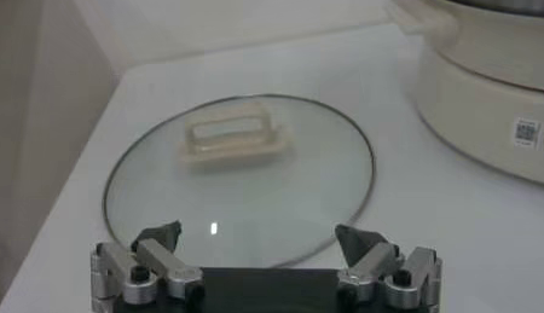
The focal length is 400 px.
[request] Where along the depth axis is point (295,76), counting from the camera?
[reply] 56.3 centimetres
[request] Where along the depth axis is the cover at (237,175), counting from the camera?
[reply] 41.0 centimetres
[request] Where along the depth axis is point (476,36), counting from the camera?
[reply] 31.1 centimetres
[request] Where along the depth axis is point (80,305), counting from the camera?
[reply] 31.8 centimetres
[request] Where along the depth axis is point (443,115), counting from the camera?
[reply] 38.8 centimetres
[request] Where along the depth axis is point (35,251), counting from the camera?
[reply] 36.7 centimetres
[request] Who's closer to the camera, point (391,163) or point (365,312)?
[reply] point (365,312)
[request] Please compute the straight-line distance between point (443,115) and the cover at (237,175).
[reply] 20.8 centimetres
